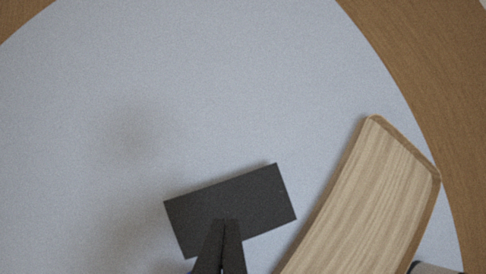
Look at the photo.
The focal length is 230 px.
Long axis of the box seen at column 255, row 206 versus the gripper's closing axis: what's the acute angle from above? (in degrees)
approximately 21 degrees
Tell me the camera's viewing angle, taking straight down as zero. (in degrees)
approximately 13 degrees
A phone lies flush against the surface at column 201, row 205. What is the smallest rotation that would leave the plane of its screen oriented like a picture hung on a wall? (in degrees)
approximately 90 degrees
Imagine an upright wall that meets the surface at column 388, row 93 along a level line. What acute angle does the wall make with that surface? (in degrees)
approximately 90 degrees
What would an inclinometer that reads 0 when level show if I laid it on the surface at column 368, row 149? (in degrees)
approximately 0 degrees
